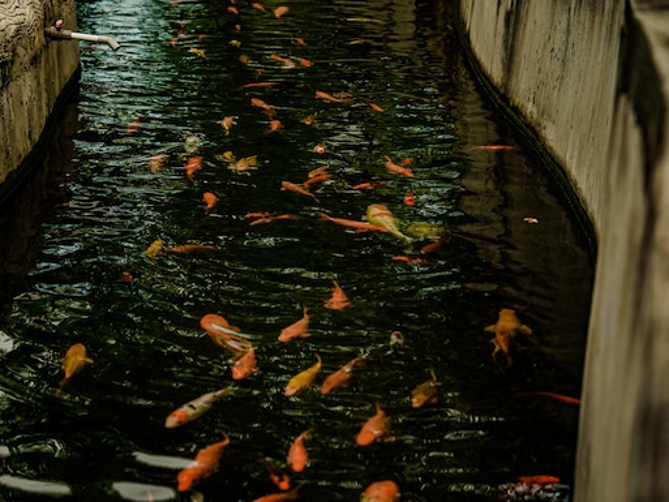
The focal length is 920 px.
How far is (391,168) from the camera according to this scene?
7.43m

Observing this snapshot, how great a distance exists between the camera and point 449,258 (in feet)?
19.7

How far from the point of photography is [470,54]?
11.1 meters

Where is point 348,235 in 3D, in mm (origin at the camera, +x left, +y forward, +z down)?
(-97, 6279, -106)

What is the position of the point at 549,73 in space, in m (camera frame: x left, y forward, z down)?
(-1.76, 7.59, -1.45)

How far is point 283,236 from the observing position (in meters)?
6.20

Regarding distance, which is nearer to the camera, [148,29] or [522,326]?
[522,326]

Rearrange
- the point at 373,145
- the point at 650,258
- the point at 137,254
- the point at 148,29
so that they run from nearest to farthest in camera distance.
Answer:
the point at 650,258
the point at 137,254
the point at 373,145
the point at 148,29

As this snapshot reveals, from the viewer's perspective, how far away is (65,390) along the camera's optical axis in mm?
4554

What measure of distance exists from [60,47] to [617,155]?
6.84 meters

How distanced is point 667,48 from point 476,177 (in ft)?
14.9

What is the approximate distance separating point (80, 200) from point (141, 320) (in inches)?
77.6

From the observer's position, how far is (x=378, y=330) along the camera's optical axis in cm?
511

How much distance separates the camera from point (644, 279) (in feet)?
8.30

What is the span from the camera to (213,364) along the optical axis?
15.6 feet

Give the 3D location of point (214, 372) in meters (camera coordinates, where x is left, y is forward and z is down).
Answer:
(0.61, 4.68, 0.61)

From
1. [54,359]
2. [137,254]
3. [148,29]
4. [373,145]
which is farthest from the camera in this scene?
[148,29]

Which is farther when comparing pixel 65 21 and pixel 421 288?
pixel 65 21

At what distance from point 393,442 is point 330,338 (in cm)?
94

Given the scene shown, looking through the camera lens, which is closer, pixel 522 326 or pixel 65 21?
pixel 522 326

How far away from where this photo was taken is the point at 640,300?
8.39ft

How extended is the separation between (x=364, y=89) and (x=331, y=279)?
4339mm

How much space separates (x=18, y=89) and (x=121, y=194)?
4.13 ft
